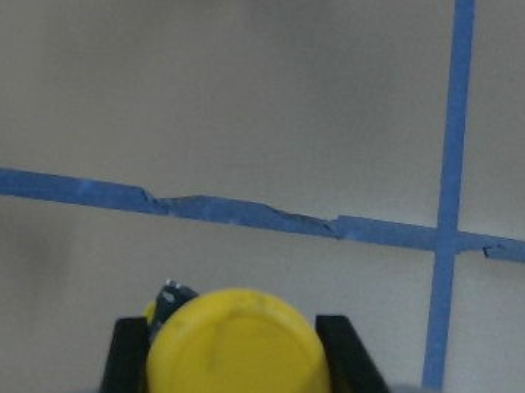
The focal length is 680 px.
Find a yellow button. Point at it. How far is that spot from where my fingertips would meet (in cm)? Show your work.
Where the fingertips would meet: at (230, 358), depth: about 16.0 cm
Yellow button: at (238, 366), depth: about 13.5 cm
Forward = object depth - fingertip depth = 13.5 - 16.0 = -2.5 cm
Right of the fingertips: about 0.0 cm
Down from the fingertips: about -0.8 cm
Distance = sqrt(forward^2 + right^2 + down^2) = sqrt((-2.5)^2 + 0.0^2 + (-0.8)^2) = 2.6 cm
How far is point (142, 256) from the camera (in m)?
0.262
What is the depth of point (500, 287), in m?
0.295
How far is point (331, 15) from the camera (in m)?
0.286
